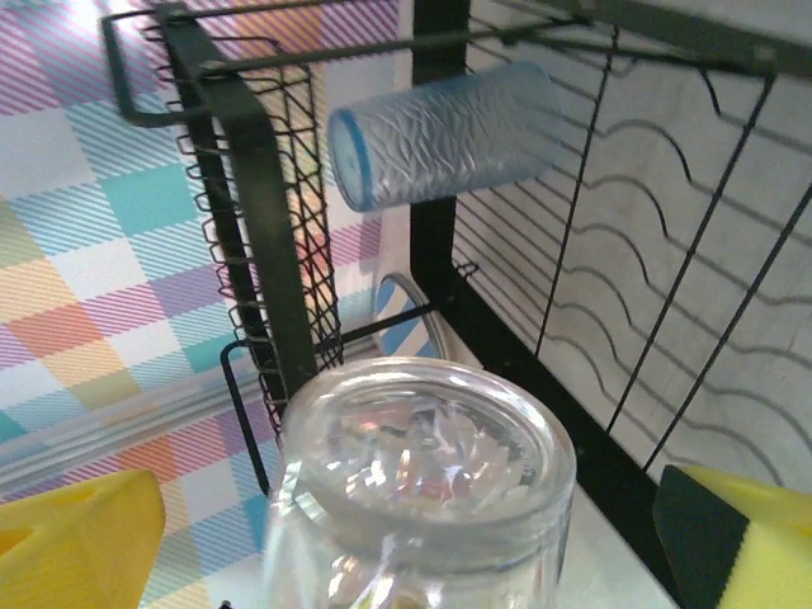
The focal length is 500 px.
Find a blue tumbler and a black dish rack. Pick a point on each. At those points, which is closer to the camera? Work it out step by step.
Blue tumbler: at (444, 138), depth ≈ 30.9 cm
Black dish rack: at (497, 253), depth ≈ 46.6 cm
Compare the depths: 30.9 < 46.6
Closer to the camera: blue tumbler
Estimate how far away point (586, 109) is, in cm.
31.4
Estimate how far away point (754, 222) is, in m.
0.243
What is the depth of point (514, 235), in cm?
43.7
